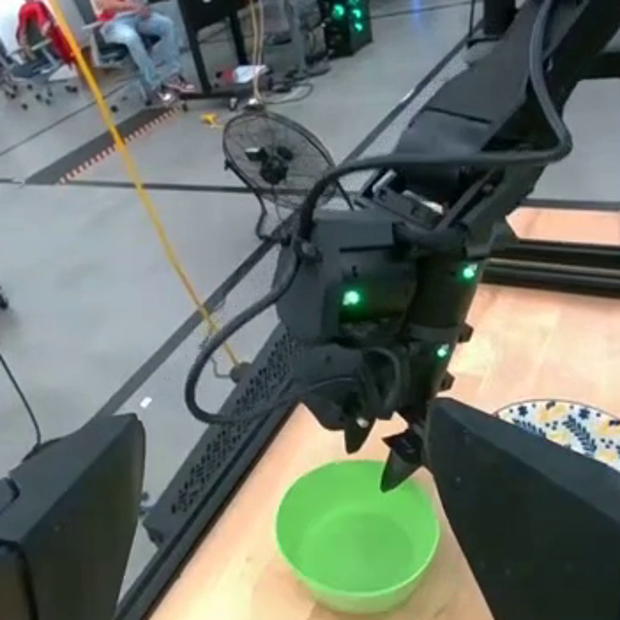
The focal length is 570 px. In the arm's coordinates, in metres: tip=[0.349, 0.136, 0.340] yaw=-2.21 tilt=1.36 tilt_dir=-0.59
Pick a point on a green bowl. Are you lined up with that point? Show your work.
Green bowl: pixel (357, 532)
Where the gripper would land if it went straight down: below the image
Error right in the image ≈ 0.021 m
Error up in the image ≈ 0.217 m
Image right, in the arm's axes = (cos(yaw), sin(yaw)) = (cos(-2.21), sin(-2.21)) = (-0.597, -0.803)
Image up, in the arm's axes = (-sin(yaw), cos(yaw)) = (0.803, -0.597)
Move = error right * image right + error up * image up = 0.021 * (-0.597, -0.803) + 0.217 * (0.803, -0.597) = (0.162, -0.146) m
New position = tip + move = (0.349, 0.136) + (0.162, -0.146) = (0.511, -0.010) m
Length of the move = sqrt(0.162^2 + (-0.146)^2) = 0.218 m
Lined up (within 0.02 m)? 0.218 >= 0.02, so no
